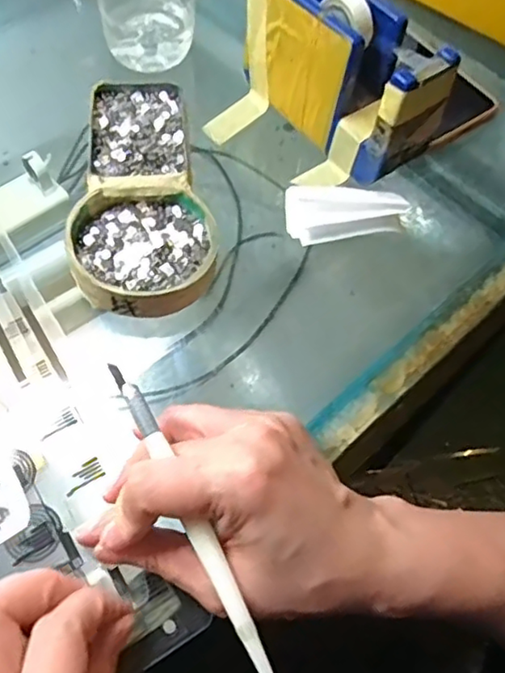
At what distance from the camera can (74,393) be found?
0.998ft

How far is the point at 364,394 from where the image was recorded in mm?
326

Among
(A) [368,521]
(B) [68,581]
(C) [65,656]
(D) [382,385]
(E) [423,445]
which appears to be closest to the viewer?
(C) [65,656]

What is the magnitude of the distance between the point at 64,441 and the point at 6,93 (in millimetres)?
567

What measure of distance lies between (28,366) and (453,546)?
21.7 centimetres

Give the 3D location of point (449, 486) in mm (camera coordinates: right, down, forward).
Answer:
(356, 272, 1125)

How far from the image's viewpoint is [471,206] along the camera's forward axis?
627 millimetres

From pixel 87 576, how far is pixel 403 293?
0.40m

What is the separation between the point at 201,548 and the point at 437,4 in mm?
462

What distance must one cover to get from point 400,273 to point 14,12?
511 mm

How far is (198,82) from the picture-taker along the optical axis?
0.72 metres

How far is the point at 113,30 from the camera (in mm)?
420

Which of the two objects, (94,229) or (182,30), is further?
(182,30)

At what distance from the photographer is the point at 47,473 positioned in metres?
0.28

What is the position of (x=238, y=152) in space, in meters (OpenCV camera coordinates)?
(-0.015, -0.193, 0.640)

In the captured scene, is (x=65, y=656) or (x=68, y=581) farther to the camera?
(x=68, y=581)

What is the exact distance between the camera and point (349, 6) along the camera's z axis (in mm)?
353

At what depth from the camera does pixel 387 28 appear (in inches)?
14.01

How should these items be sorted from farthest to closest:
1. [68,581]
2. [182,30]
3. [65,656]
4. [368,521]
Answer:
[182,30] → [368,521] → [68,581] → [65,656]

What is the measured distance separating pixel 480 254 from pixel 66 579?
495 mm

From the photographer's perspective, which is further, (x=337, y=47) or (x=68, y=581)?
(x=337, y=47)

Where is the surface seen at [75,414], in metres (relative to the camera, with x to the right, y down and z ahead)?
(-0.088, 0.039, 0.299)

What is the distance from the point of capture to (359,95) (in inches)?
14.79
